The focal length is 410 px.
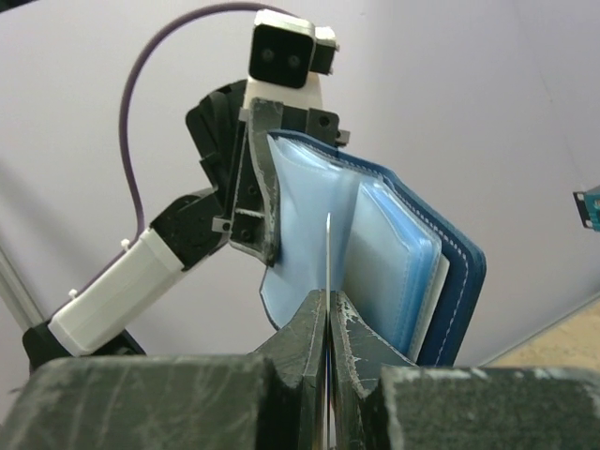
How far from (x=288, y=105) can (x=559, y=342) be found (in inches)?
26.90

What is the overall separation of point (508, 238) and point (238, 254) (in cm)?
53.8

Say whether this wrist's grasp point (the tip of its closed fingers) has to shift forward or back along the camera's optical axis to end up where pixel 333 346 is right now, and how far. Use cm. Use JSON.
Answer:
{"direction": "back", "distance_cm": 5.6}

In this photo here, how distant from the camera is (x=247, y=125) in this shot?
27.0 centimetres

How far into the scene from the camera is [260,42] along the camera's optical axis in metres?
0.273

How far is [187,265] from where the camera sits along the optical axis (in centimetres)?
39.7

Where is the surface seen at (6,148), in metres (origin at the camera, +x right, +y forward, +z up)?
(-0.491, 0.723, 0.128)

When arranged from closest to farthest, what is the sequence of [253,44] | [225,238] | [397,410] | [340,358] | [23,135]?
[397,410] < [340,358] < [253,44] < [225,238] < [23,135]

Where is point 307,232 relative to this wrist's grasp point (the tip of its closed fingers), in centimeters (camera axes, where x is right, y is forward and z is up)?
(-0.7, 3.7, 2.5)

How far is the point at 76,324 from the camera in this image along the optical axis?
0.419 meters

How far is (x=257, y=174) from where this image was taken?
0.800ft

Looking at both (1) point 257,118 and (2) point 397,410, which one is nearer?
(2) point 397,410

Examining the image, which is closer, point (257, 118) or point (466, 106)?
point (257, 118)

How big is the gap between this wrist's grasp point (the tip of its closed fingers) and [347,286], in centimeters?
2.0

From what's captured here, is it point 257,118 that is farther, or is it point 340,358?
point 257,118

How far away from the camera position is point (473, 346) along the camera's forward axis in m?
0.799

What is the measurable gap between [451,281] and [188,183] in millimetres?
665

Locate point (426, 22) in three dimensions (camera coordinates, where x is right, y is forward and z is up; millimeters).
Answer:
(242, 765, 388)

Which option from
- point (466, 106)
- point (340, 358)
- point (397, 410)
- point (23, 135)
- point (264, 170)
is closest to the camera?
point (397, 410)

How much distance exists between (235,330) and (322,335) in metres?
0.697

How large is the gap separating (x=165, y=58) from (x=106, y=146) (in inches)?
7.29

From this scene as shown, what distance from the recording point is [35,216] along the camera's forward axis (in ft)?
2.402

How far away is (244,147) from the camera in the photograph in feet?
0.897

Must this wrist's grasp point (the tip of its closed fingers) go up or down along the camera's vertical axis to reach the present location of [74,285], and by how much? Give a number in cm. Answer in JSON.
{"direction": "down", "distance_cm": 7.8}

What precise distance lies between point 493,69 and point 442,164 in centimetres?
21.5

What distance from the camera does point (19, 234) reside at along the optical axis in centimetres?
73.2

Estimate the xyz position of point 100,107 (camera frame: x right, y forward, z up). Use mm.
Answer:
(-341, 730, 202)
